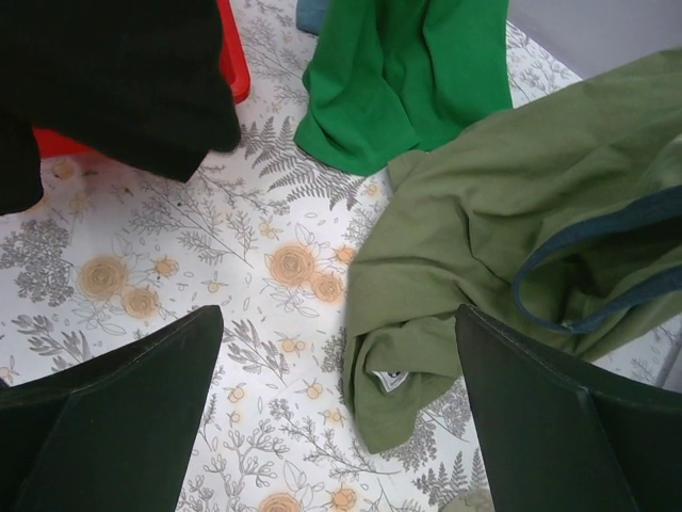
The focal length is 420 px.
Please tell me the depth of pixel (253, 277) as seen from the camera. Answer: It's 40.0 cm away.
Which is closer to where the photo was taken from, pixel (622, 238) or pixel (452, 130)? Answer: The closer one is pixel (622, 238).
Estimate the distance that separates pixel (515, 437) and pixel (466, 479). Answer: 33.0 cm
Is pixel (382, 88) more in the foreground than pixel (515, 437)? Answer: No
what depth is pixel (452, 490) at Answer: Pixel (452, 490) sits about 37.4 cm away.
Please report the distance between the lens and pixel (466, 479). Answer: The depth is 37.9 cm.
Estimate, in the real 3D scene, the distance from pixel (452, 130) to pixel (452, 490). Answer: 37.0 cm
